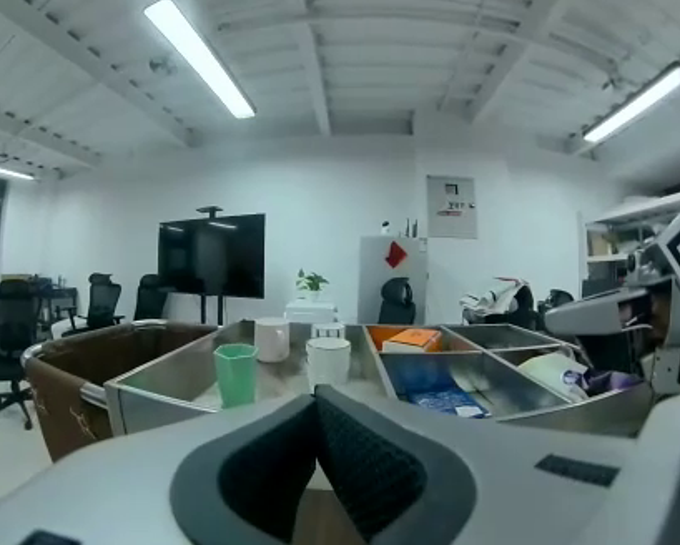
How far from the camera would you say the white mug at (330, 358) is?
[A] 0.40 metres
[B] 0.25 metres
A
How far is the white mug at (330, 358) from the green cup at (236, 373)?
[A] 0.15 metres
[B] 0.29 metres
A
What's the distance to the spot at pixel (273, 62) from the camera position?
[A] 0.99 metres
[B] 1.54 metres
B
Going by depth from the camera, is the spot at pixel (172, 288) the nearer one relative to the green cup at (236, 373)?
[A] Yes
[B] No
B
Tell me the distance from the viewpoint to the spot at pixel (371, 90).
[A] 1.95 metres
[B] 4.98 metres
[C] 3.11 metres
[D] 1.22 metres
A
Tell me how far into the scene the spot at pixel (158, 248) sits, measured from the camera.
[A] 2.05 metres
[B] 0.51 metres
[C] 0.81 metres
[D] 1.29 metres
A
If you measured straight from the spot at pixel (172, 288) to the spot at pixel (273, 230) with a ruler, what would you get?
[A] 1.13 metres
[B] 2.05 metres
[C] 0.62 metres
A
